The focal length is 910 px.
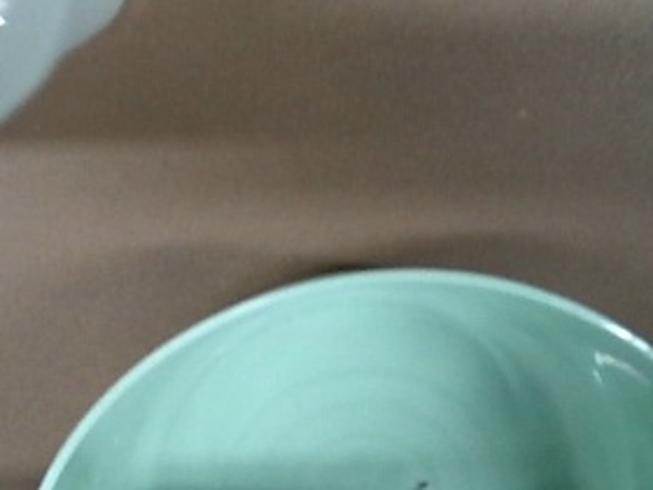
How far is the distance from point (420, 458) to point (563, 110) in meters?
0.072

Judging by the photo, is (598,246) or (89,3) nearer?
(89,3)

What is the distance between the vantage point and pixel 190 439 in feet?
0.569

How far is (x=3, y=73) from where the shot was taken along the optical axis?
63mm

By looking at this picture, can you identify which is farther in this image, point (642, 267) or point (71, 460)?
point (642, 267)

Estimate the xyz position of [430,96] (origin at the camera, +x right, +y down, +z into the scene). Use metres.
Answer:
(0.018, -0.026, 0.166)

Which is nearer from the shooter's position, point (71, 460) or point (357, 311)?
point (71, 460)

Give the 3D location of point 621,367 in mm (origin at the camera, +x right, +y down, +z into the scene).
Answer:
(49, 21, 154)

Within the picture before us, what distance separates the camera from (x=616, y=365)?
155mm

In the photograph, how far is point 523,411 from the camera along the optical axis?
177 millimetres

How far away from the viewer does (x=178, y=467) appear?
0.174m

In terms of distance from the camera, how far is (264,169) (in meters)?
0.167

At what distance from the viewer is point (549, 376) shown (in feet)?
0.566

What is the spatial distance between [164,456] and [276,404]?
2.4 cm

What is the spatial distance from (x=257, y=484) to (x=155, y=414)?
0.086 ft

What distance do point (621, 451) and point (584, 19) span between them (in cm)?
7.9

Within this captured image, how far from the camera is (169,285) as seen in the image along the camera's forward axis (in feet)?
0.557

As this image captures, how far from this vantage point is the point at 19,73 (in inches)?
2.47

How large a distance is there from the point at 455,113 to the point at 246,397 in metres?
0.066

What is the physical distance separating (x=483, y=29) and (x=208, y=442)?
0.303 ft

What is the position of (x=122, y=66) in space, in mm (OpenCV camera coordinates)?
(-36, -32, 161)
